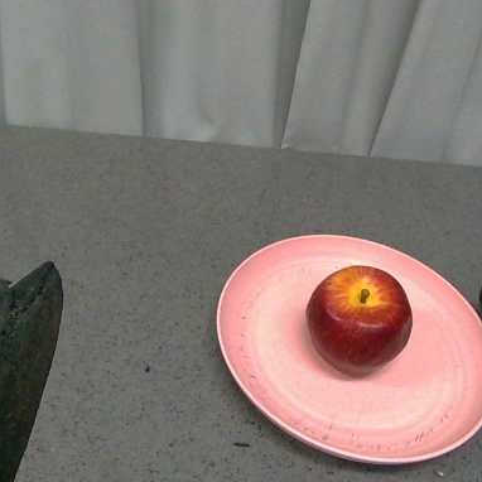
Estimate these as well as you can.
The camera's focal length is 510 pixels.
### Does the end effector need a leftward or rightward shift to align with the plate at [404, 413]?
right

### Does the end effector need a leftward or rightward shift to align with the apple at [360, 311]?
right

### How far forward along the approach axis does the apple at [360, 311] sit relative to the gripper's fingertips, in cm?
20.0

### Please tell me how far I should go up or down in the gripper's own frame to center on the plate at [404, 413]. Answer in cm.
27.4 down

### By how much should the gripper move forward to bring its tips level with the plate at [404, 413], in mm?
166

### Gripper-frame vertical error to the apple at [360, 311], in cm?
20.2 down

